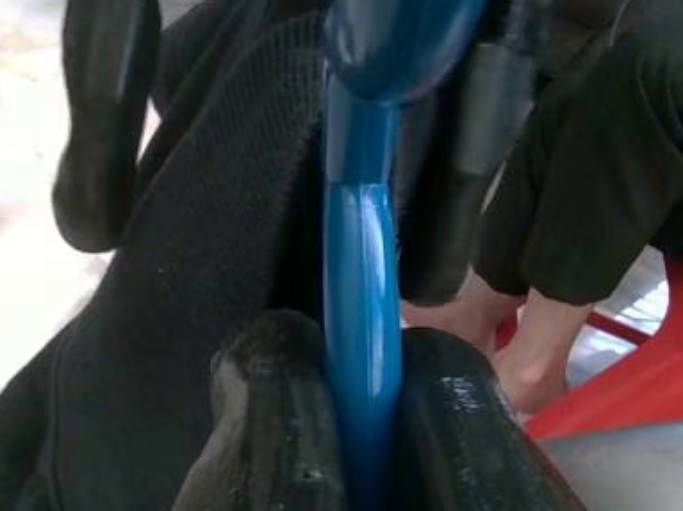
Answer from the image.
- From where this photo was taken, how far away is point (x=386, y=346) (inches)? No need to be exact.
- About 3 inches.
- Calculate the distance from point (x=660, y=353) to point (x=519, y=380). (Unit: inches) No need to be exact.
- About 7 inches.
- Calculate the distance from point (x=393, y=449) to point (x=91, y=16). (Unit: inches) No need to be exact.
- About 4 inches.
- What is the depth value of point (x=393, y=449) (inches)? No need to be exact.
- About 3 inches.
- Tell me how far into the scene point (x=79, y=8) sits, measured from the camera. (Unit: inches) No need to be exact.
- About 6 inches.
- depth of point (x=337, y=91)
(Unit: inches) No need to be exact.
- About 3 inches.
